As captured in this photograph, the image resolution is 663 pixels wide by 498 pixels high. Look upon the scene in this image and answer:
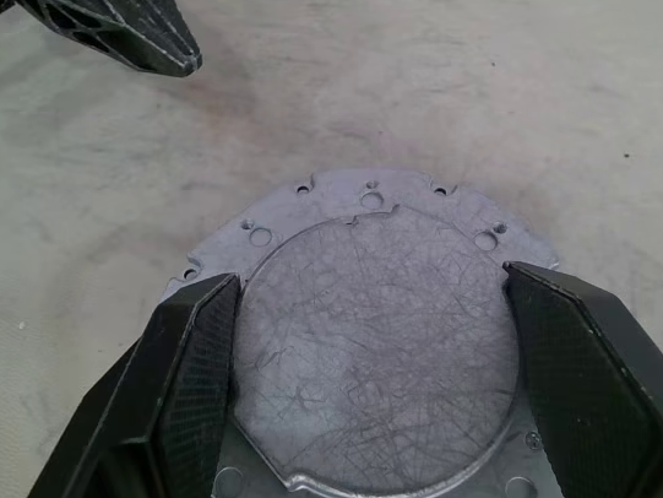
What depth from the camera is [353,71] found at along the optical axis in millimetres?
159

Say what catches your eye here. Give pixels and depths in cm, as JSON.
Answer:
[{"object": "lid", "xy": [376, 358], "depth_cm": 9.3}]

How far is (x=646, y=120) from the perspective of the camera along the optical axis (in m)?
0.151

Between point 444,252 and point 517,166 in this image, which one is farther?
point 517,166

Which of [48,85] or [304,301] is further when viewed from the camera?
[48,85]

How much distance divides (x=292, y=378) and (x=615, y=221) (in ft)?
0.332

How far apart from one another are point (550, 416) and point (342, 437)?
0.035 meters

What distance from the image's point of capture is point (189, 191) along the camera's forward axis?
0.135 meters

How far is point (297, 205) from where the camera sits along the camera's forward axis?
4.37 inches

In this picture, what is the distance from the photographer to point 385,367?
3.62 inches

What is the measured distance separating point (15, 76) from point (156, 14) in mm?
68

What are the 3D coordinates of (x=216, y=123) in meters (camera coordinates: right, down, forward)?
(-0.035, -0.039, 0.148)

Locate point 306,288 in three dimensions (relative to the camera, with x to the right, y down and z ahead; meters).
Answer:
(-0.005, 0.008, 0.100)

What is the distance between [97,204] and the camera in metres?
0.133

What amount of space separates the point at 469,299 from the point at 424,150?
0.197ft

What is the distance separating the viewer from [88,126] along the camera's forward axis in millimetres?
146

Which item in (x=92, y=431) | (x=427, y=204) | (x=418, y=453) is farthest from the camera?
(x=427, y=204)

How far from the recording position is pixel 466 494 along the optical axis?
0.269 feet
